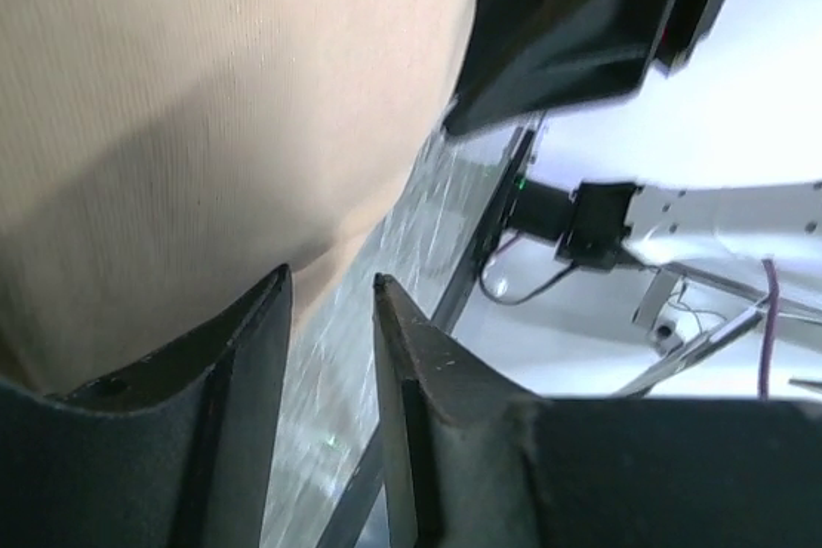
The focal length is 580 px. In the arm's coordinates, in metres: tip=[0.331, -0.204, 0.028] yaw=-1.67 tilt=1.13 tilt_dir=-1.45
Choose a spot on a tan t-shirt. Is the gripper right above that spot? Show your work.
Tan t-shirt: at (176, 79)
Going straight down, the gripper lands at: (267, 261)
Error right in the image ≈ -0.021 m
Error up in the image ≈ 0.061 m
Image right, in the arm's axes = (cos(yaw), sin(yaw)) = (cos(-1.67), sin(-1.67)) = (-0.099, -0.995)
Image up, in the arm's axes = (-sin(yaw), cos(yaw)) = (0.995, -0.099)
Move = error right × image right + error up × image up = -0.021 × (-0.099, -0.995) + 0.061 × (0.995, -0.099) = (0.063, 0.015) m
Target = tip + move = (0.331, -0.204) + (0.063, 0.015) = (0.394, -0.189) m
Length of the move = √(0.063² + 0.015²) = 0.065 m
Lined up (within 0.02 m)? 0.065 ≥ 0.02, so no
